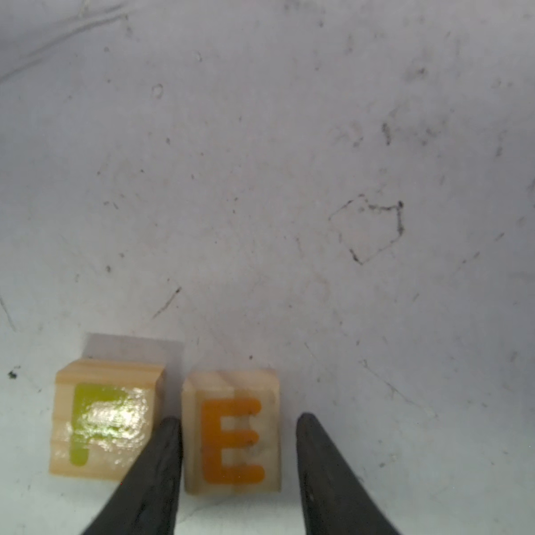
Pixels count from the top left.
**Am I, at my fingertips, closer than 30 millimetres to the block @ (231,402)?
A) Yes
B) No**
A

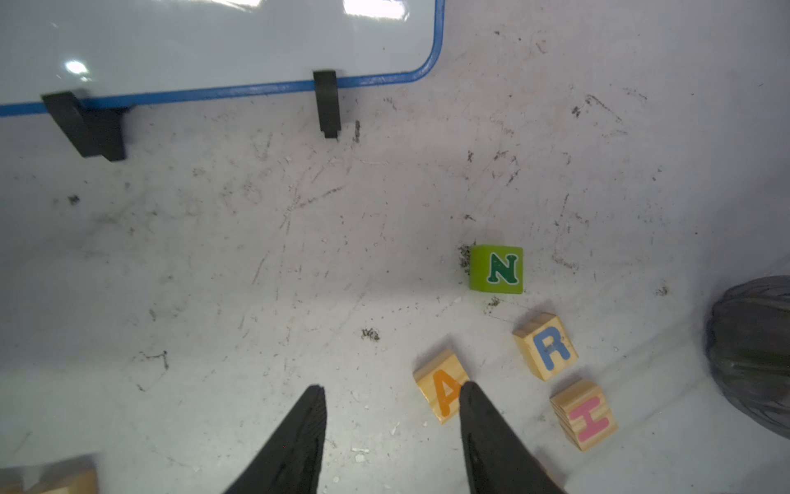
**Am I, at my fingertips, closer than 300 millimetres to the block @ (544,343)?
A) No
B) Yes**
B

